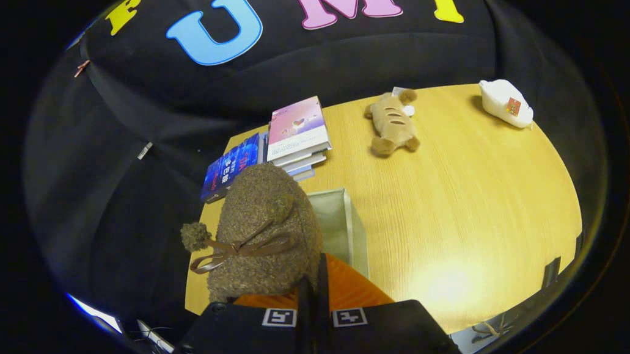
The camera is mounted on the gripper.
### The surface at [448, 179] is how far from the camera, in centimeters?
The depth is 37.4 cm.

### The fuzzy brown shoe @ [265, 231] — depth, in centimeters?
Maybe 11.5 cm.

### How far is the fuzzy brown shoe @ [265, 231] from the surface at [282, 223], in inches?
approx 0.5 in

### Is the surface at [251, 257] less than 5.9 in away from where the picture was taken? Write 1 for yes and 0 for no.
1

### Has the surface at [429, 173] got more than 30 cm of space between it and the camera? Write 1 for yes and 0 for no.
1

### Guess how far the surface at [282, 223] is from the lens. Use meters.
Depth: 0.122 m.

